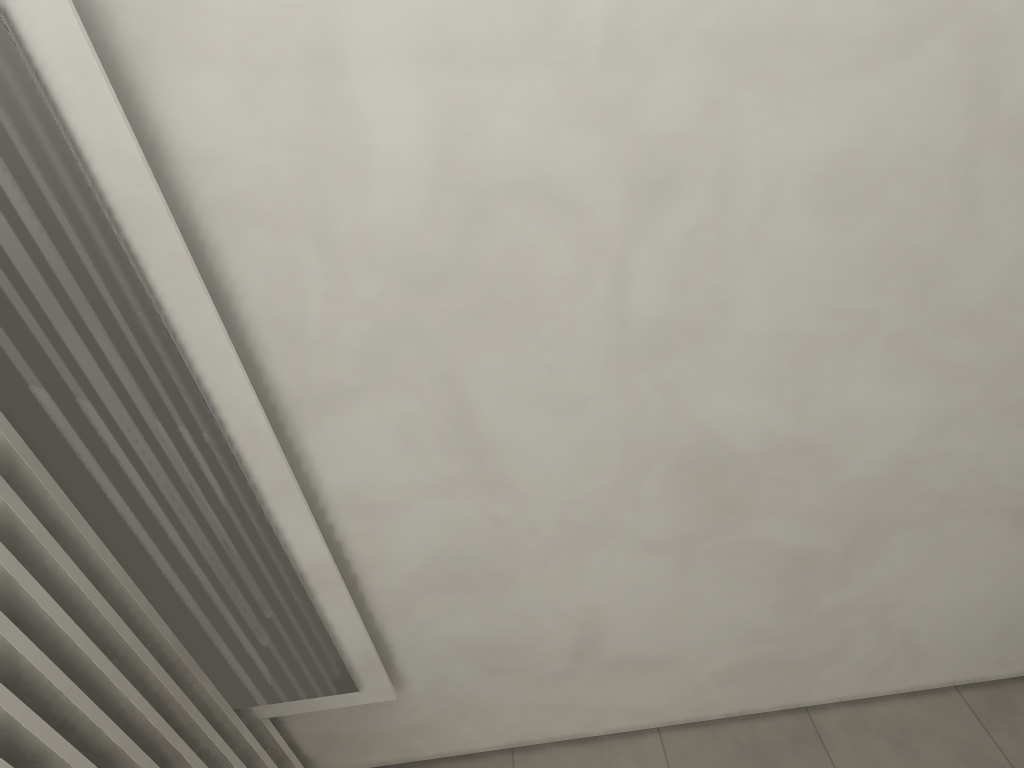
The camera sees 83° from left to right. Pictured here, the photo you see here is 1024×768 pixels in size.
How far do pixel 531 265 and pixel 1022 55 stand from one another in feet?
3.264

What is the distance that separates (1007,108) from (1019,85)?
40 mm

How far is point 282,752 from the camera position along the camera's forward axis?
2130 mm

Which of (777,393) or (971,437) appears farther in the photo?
(971,437)

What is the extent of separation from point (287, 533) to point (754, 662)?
5.685ft

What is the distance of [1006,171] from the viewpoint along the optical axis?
1201mm

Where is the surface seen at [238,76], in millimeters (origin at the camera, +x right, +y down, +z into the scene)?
(-482, -542, 1020)

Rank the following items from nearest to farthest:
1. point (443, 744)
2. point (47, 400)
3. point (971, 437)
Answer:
point (47, 400) < point (971, 437) < point (443, 744)

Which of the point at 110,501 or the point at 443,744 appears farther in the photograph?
the point at 443,744

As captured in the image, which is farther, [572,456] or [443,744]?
[443,744]

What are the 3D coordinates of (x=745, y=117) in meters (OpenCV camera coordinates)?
(0.448, -0.512, 1.111)

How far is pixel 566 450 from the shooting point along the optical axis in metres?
1.532

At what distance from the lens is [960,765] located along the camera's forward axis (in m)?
2.105

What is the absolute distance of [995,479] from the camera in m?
1.697

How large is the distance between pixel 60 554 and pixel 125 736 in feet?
1.597

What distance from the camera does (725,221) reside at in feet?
4.004

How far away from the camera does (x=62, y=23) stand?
35.49 inches

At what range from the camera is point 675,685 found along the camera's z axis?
2.193 m

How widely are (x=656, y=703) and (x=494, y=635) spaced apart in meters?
0.798

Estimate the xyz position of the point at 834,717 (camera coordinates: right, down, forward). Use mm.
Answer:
(1279, 1322, 2295)

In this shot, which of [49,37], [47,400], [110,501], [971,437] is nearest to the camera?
[49,37]

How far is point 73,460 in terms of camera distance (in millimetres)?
1339

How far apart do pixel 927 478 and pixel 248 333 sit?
1.872m
